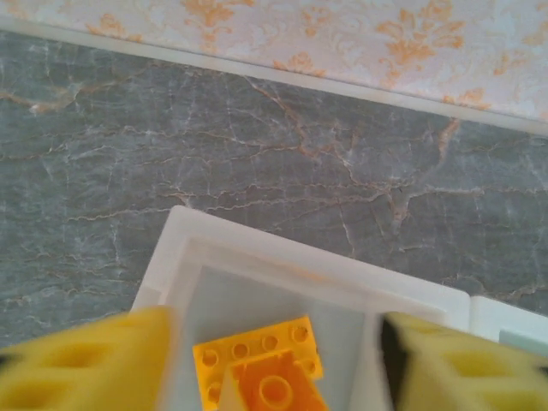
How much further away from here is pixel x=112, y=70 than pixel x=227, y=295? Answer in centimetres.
3.9 centimeters
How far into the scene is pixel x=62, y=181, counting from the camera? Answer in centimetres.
20.2 centimeters
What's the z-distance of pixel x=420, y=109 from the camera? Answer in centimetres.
25.4 centimeters
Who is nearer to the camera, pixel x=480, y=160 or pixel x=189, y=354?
pixel x=189, y=354
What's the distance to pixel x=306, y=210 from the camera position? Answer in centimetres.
21.6 centimeters
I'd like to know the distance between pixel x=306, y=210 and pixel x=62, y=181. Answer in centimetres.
15.0 centimeters
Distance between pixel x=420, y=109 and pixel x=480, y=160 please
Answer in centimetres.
5.7 centimeters
